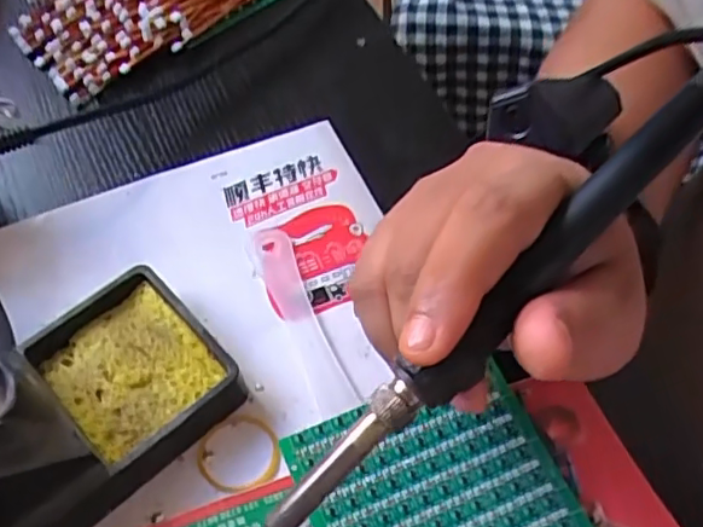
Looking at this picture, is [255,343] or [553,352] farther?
[255,343]

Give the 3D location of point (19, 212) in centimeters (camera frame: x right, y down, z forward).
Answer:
(-16.9, -2.6, 36.2)

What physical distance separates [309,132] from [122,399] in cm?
16.7

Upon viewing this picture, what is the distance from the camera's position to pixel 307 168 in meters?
0.359

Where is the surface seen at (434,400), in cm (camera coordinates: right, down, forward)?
(2.2, 3.7, 19.6)

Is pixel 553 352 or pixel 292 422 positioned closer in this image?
pixel 553 352

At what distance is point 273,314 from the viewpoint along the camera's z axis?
318mm

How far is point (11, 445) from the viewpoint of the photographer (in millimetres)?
225

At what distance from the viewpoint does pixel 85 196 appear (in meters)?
0.355

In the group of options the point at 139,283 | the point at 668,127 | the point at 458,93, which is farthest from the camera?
the point at 458,93

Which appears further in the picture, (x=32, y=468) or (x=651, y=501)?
(x=651, y=501)

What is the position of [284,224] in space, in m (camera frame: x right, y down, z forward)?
(-0.032, -0.019, 0.342)

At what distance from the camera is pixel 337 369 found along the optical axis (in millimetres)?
301

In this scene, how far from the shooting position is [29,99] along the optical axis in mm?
377

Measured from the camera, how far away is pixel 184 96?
0.376 metres

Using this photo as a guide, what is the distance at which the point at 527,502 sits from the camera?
27.1 centimetres

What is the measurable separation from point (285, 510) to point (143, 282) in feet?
0.466

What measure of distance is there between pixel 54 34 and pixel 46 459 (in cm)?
25.8

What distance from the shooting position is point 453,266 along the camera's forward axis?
0.604ft

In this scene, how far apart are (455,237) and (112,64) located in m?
0.268

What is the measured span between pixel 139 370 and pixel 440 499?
12.8 centimetres

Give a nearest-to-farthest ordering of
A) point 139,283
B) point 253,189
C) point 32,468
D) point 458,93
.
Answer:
point 32,468 → point 139,283 → point 253,189 → point 458,93

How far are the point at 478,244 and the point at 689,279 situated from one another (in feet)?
0.702
